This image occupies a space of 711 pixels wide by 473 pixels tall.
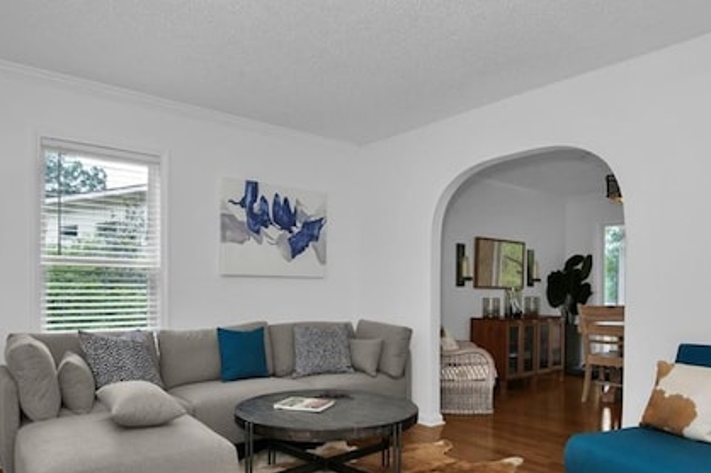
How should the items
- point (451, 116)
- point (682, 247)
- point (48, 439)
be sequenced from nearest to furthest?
1. point (48, 439)
2. point (682, 247)
3. point (451, 116)

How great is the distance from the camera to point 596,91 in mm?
3855

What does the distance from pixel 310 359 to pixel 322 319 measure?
940 mm

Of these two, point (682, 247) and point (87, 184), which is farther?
point (87, 184)

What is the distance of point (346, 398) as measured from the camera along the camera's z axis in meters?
3.42

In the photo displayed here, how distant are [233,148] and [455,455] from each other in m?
3.14

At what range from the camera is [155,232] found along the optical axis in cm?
439

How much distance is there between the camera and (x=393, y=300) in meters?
5.28

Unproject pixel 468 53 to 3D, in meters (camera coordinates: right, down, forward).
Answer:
(0.71, -1.14, 3.59)

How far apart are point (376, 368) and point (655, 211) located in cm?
242

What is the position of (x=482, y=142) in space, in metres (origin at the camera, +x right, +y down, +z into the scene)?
(1.03, -0.76, 4.58)

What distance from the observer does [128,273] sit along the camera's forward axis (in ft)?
13.9

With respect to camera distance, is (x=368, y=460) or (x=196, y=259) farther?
(x=196, y=259)

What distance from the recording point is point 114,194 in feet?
13.8

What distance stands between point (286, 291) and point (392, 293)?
1.02 m

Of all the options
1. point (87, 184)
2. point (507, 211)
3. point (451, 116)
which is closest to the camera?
point (87, 184)

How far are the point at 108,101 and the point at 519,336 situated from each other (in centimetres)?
522

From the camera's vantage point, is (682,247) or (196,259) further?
(196,259)

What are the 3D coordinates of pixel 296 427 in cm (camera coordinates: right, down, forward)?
(-30, 98, 271)

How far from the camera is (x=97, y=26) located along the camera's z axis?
3156 mm

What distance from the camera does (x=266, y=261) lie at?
197 inches

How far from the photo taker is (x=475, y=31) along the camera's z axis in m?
3.28

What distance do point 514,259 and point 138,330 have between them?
17.7ft
